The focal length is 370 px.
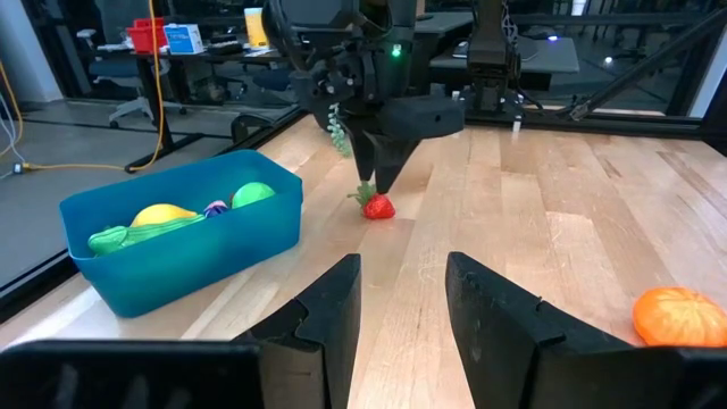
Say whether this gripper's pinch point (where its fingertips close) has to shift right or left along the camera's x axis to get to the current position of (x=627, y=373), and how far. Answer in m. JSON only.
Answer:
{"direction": "right", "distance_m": 0.020}

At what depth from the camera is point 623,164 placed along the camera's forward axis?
521mm

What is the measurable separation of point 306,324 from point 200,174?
0.371 metres

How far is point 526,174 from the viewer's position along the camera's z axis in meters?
0.498

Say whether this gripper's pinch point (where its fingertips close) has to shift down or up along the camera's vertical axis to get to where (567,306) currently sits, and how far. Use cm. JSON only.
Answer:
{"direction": "down", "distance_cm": 5.9}

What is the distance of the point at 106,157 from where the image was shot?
8.880ft

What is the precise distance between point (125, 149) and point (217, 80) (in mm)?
1118

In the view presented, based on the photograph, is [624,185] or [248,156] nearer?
[248,156]

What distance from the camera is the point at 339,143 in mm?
591

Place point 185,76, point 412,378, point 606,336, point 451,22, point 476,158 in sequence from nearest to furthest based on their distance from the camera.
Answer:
point 606,336 → point 412,378 → point 476,158 → point 451,22 → point 185,76

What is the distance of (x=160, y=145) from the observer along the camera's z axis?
8.897 ft

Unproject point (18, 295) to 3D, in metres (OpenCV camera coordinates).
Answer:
(-0.289, 0.073, 0.302)

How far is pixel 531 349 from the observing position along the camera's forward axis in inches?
2.38

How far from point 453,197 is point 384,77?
7.19 inches

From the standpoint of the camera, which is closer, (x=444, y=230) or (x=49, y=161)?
(x=444, y=230)

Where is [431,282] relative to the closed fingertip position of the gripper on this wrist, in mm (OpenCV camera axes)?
(45, 45, 208)

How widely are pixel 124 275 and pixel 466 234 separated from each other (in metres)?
0.303

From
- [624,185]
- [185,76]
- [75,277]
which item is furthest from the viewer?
[185,76]

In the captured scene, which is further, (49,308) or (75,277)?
(75,277)

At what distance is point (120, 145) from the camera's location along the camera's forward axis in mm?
2888

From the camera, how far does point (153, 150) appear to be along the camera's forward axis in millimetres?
2807

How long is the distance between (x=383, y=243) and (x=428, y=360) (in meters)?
0.140

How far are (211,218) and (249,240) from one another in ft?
0.142

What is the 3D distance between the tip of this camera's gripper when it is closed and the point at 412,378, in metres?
0.157

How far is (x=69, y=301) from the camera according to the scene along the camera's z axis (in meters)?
0.308

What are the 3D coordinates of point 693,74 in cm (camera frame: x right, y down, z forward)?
(120.6, -49.5, 134.7)

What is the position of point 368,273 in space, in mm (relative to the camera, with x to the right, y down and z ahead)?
(1, 58, 328)
